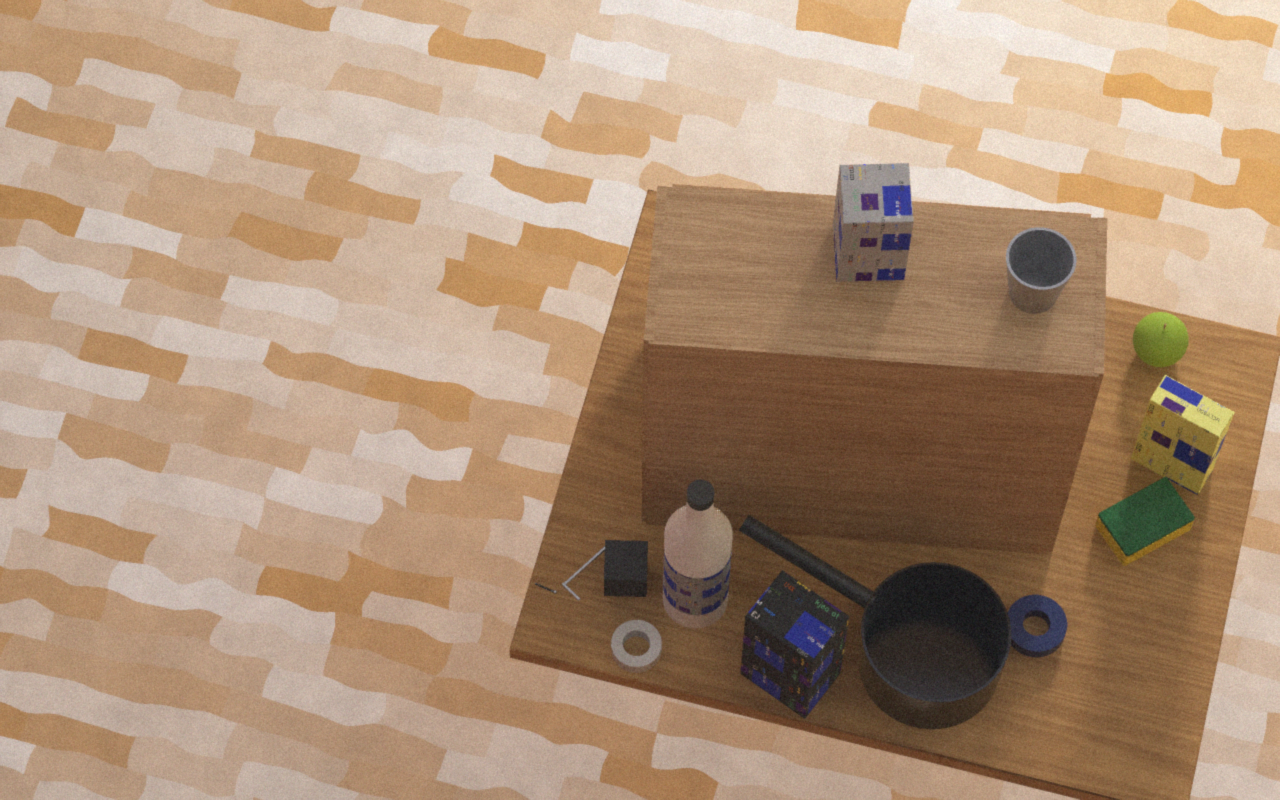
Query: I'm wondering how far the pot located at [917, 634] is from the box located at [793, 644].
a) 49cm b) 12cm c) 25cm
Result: c) 25cm
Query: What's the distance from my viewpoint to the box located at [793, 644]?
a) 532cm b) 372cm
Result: b) 372cm
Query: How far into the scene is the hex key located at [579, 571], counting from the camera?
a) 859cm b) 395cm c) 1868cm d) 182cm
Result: b) 395cm
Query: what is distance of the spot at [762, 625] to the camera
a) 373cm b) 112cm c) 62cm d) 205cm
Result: a) 373cm
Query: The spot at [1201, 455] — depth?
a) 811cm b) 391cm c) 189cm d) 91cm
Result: b) 391cm
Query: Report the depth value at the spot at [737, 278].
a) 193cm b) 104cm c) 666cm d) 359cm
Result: d) 359cm
